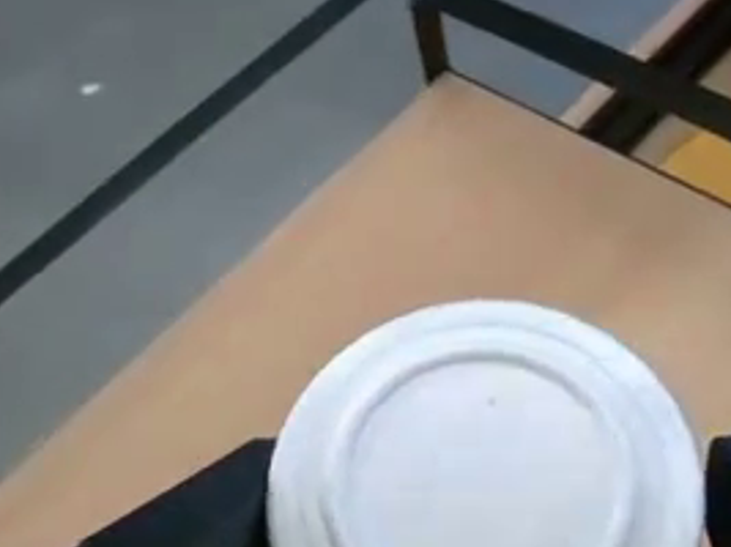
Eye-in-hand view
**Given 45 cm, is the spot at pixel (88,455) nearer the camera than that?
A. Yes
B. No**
A.

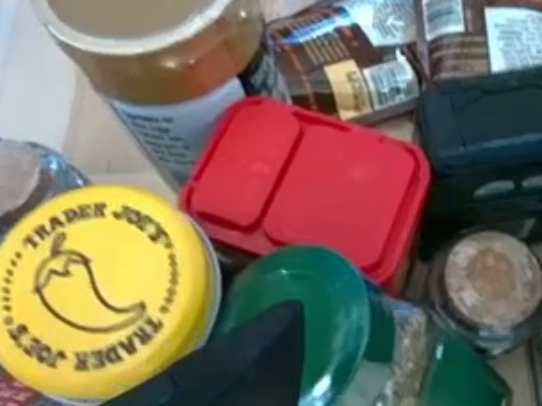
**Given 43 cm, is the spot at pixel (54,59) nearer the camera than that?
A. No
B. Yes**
B.

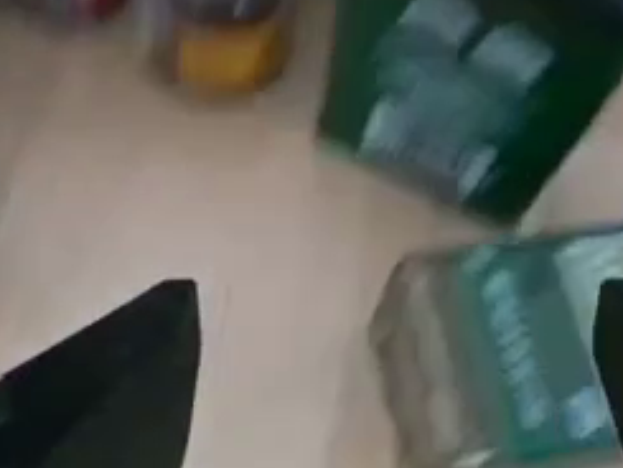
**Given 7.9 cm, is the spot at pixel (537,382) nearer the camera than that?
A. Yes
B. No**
B.

